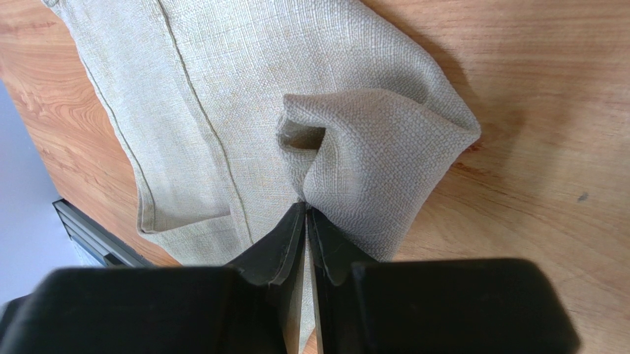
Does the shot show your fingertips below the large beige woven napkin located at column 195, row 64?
Yes
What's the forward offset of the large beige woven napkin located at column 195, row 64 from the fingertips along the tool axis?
Approximately 6.7 cm
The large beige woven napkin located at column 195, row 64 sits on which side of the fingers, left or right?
Left
